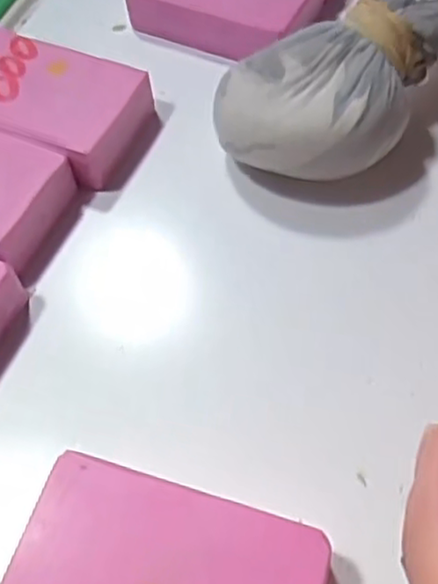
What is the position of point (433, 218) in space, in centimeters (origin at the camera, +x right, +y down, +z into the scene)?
(7.0, -2.4, 22.5)

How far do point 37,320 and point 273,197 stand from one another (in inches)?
3.45

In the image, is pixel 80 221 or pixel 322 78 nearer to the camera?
pixel 322 78

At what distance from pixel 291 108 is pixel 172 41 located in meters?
0.090

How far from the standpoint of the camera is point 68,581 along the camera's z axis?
0.518 feet

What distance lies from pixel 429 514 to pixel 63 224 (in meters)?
0.165

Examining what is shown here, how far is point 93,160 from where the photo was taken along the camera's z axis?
0.227 meters

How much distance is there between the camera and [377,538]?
0.583ft

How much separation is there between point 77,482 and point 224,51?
176 mm

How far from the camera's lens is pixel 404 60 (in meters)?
0.220

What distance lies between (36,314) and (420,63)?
151mm

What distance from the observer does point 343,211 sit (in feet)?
0.754

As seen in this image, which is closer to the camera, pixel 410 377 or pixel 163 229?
pixel 410 377

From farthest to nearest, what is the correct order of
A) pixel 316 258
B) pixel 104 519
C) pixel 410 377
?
pixel 316 258 > pixel 410 377 > pixel 104 519

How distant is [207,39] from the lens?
26.8 centimetres

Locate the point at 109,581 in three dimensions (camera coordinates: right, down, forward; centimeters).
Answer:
(-2.4, 6.4, 15.7)

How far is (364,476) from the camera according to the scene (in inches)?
7.32

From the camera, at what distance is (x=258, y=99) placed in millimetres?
214

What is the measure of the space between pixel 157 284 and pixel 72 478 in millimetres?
72

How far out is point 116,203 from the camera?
0.777 ft

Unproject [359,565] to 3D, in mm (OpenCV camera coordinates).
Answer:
(35, 67, 175)

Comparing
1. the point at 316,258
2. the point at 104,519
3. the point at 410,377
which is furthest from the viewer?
the point at 316,258
